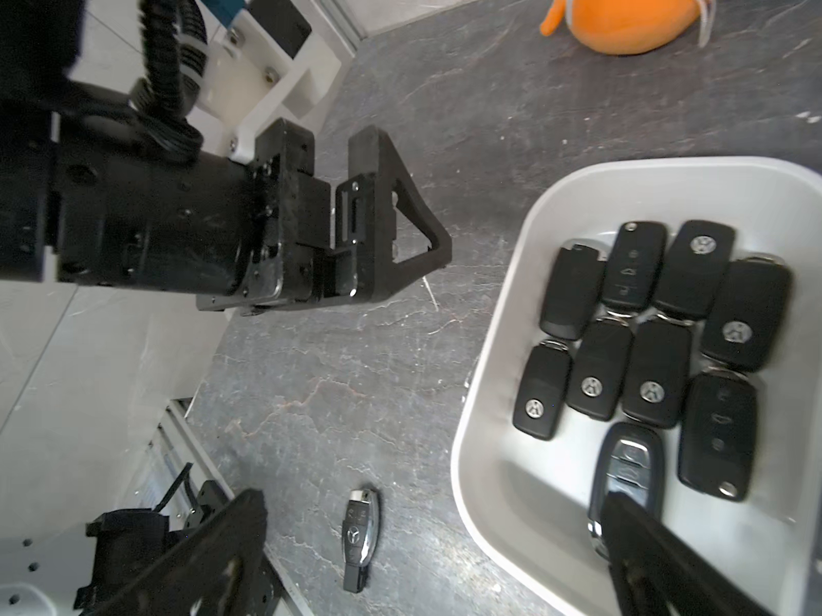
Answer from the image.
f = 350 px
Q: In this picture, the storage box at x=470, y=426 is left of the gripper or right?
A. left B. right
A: B
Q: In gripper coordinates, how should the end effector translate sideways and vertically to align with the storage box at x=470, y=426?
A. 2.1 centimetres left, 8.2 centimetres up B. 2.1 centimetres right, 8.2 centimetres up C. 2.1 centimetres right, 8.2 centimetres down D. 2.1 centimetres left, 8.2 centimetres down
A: C
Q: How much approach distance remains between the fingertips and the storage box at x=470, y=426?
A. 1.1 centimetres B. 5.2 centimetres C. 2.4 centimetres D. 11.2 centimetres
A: D
